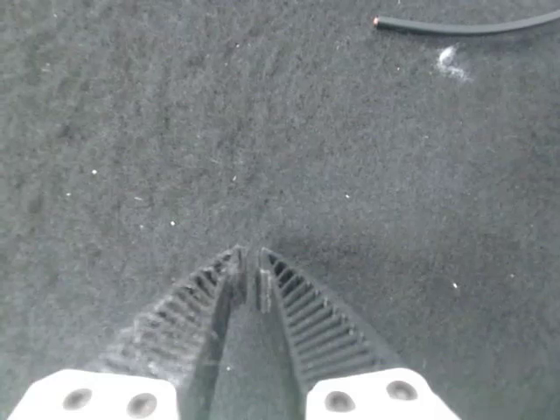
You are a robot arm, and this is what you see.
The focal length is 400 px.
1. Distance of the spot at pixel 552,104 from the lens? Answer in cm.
14
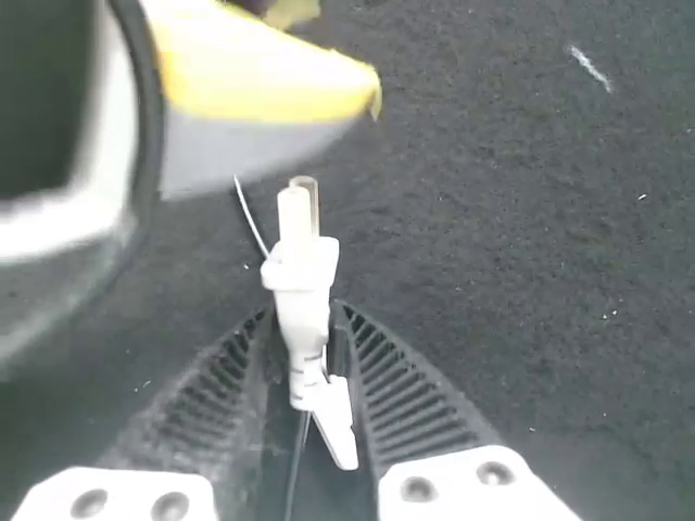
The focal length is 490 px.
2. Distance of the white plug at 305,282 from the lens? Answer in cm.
12
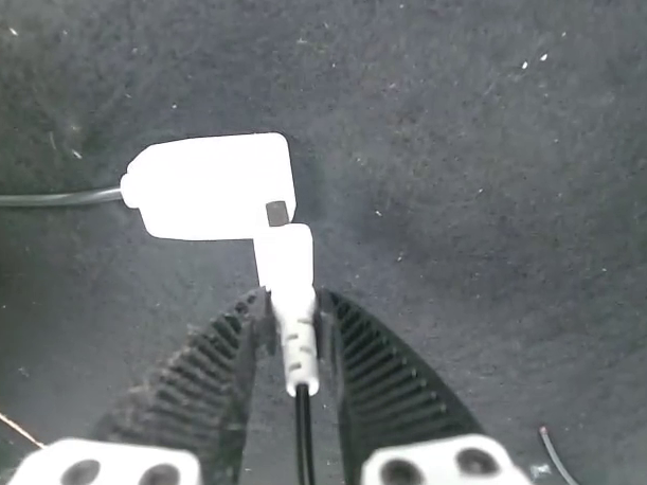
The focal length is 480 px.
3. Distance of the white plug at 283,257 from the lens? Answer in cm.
13
